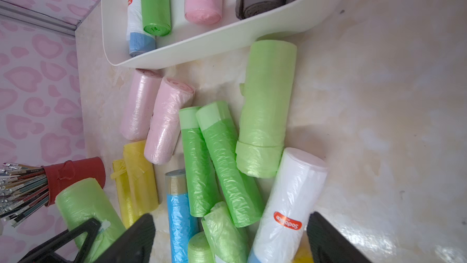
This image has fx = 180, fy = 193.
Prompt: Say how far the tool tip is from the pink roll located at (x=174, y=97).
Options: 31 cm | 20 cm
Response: 20 cm

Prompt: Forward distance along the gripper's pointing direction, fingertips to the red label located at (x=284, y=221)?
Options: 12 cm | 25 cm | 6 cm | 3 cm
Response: 6 cm

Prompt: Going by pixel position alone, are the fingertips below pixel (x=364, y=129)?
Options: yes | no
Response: yes

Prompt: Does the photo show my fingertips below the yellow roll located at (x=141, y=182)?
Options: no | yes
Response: yes

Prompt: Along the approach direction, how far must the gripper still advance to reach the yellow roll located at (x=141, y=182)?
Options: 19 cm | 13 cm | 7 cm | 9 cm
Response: 19 cm

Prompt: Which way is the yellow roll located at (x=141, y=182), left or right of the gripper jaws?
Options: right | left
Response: left

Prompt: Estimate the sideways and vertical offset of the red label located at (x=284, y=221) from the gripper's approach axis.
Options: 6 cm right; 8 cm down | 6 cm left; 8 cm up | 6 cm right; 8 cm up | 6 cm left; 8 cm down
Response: 6 cm right; 8 cm down

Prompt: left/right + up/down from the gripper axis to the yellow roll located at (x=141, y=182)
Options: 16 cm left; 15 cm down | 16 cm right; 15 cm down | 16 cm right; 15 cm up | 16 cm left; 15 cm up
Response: 16 cm left; 15 cm down

